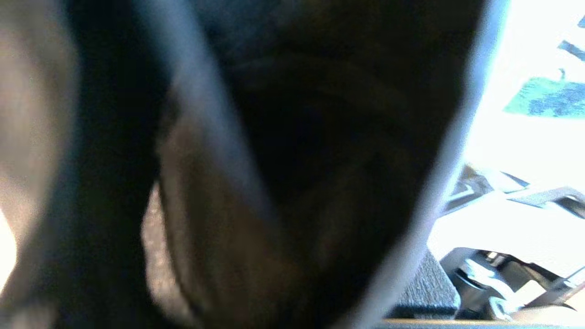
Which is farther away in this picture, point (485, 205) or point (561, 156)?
Point (561, 156)

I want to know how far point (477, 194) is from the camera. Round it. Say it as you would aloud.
Forty-four centimetres

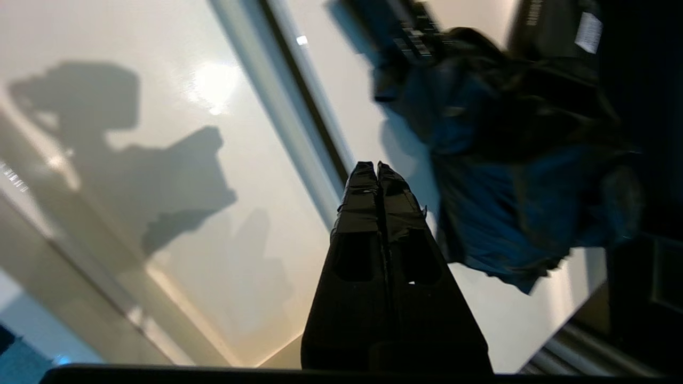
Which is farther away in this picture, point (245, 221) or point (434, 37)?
Point (245, 221)

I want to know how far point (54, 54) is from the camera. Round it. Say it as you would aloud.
Twenty-six centimetres

